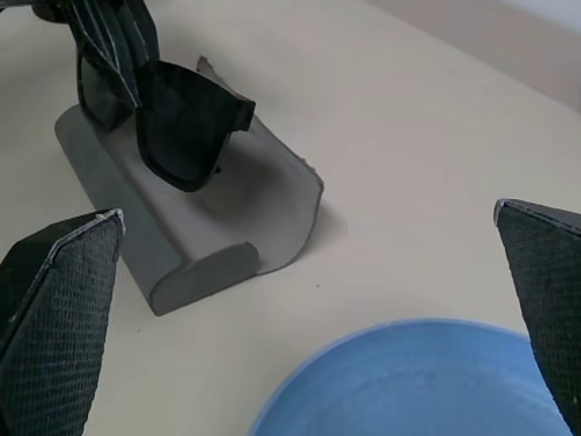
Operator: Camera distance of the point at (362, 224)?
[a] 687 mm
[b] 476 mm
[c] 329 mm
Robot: [c] 329 mm
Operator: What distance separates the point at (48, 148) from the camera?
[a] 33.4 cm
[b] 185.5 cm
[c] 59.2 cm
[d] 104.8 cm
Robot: [a] 33.4 cm
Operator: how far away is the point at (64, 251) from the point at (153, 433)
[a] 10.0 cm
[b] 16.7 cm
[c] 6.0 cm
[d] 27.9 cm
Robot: [b] 16.7 cm
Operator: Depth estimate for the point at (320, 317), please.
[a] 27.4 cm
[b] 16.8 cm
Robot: [a] 27.4 cm
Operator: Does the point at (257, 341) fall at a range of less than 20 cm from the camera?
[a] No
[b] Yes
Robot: [a] No
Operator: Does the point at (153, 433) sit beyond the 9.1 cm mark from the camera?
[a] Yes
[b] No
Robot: [a] Yes
